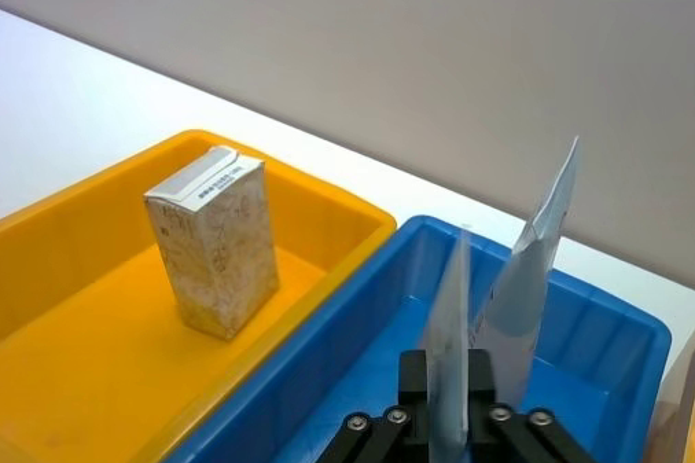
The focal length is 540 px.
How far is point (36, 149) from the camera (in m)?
0.45
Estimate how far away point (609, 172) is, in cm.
44.4
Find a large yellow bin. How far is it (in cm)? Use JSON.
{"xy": [98, 377], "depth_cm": 30.8}
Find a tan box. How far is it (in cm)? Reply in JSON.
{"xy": [208, 212], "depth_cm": 27.5}
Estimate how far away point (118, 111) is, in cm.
50.8
